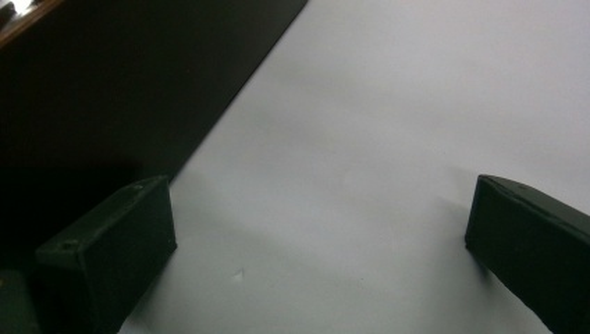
Prompt: Distance of point 528,60 from camera < 40 cm?
Response: Yes.

Prompt: Judging by depth only, is point 398,70 nearer to the viewer than point 298,231?
Response: No.

Prompt: Let me know whether point 181,139 is farther from the camera than 7 cm.
Response: Yes.

Prompt: what depth is point 292,292 at
Response: 10.7 cm.

